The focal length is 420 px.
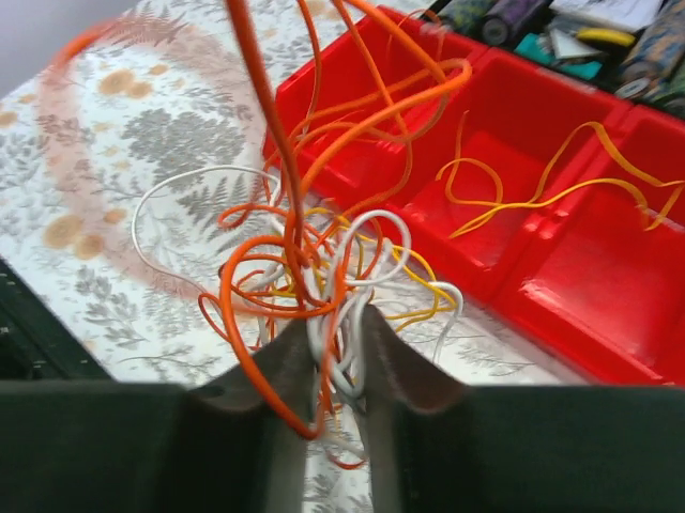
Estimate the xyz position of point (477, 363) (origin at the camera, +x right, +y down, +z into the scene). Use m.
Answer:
(0.099, 0.076, 0.309)

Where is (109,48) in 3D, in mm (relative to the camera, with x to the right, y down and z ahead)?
(-314, -286, 559)

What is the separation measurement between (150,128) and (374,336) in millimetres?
459

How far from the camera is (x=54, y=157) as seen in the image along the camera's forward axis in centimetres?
47.0

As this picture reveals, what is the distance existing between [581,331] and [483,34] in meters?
0.340

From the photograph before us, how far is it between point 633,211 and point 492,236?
0.119 meters

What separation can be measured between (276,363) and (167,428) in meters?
0.059

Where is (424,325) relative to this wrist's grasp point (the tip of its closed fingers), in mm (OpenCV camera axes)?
(65, 31, 178)

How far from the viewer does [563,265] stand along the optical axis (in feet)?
1.096

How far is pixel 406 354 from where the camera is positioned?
0.097 m

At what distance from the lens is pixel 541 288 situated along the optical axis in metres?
0.327

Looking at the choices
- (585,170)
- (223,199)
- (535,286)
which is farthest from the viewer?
(223,199)

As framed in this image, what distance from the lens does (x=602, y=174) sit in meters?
0.282

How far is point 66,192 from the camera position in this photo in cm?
44.1

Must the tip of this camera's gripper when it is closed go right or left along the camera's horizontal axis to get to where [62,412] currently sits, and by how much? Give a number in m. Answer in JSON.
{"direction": "left", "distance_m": 0.021}

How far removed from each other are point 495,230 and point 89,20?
0.654 m

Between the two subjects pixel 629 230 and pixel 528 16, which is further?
pixel 528 16

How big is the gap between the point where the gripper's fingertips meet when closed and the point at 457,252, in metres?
0.177

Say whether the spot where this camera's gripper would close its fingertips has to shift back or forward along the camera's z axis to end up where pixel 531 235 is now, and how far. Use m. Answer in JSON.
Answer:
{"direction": "forward", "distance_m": 0.120}

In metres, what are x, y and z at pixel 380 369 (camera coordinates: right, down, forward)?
(0.008, 0.023, 0.089)

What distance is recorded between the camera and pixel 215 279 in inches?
14.53

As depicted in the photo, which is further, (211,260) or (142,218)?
(142,218)

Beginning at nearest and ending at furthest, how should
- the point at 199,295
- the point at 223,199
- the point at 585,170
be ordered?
1. the point at 585,170
2. the point at 199,295
3. the point at 223,199

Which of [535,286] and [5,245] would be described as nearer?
[535,286]

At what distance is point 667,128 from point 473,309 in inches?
7.30

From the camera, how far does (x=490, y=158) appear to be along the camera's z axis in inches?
15.39

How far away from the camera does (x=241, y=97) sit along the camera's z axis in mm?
477
